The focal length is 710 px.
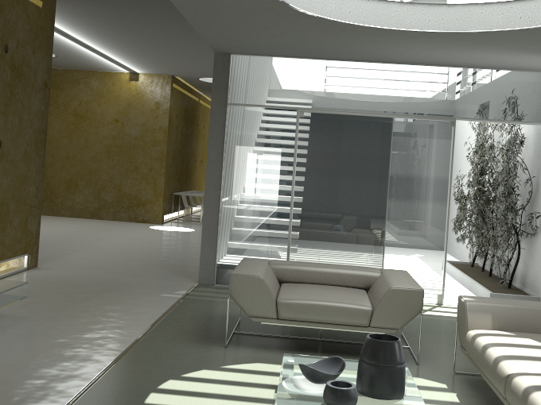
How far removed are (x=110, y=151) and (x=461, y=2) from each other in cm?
1079

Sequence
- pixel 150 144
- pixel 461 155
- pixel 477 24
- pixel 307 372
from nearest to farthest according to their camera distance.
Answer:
pixel 307 372 < pixel 477 24 < pixel 461 155 < pixel 150 144

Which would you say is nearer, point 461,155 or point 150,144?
point 461,155

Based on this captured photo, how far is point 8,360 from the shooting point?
473 centimetres

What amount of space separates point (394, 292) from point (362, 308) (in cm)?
27

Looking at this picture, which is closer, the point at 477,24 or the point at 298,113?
the point at 477,24

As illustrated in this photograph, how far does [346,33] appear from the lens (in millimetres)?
6513

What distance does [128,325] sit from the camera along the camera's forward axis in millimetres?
5933

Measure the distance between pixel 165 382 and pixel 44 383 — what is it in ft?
2.40

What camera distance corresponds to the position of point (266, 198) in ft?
26.8

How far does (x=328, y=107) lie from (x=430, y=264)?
2.12 metres

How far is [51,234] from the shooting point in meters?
12.1

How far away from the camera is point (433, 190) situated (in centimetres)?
799

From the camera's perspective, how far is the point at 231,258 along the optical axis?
8212 mm

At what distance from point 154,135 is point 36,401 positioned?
11.8 metres

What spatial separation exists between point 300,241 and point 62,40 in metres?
6.06

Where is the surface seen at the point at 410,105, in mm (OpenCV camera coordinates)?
(1588, -1110, 8003)

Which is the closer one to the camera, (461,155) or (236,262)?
(236,262)

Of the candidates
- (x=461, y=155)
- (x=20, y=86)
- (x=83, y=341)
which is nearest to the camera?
(x=83, y=341)

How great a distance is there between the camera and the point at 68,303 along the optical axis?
663cm

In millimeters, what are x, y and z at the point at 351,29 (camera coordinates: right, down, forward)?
(730, -1564, 6316)

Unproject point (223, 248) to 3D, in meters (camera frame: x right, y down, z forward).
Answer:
(-0.54, 0.54, 8.21)

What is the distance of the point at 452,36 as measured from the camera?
6.30 m
